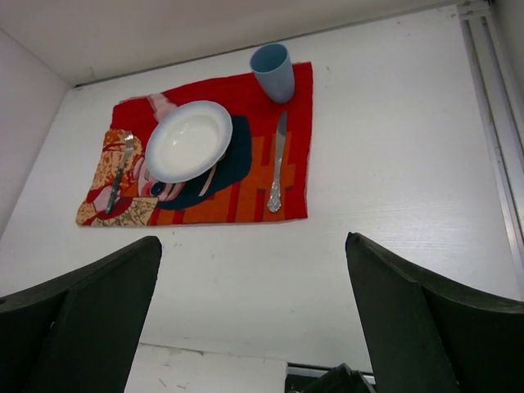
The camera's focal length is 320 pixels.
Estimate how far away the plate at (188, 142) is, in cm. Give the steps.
Real span ≈ 20.3 cm
Opposite edges: (152, 173), (225, 110)
Span in pixels = √((225 - 152)² + (173 - 110)²) = 96 px
Distance = focal length × real span / span in pixels = 320 × 20.3 / 96 = 67.7 cm
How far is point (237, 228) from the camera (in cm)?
60.2
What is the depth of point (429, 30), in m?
0.652
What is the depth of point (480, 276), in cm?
44.3
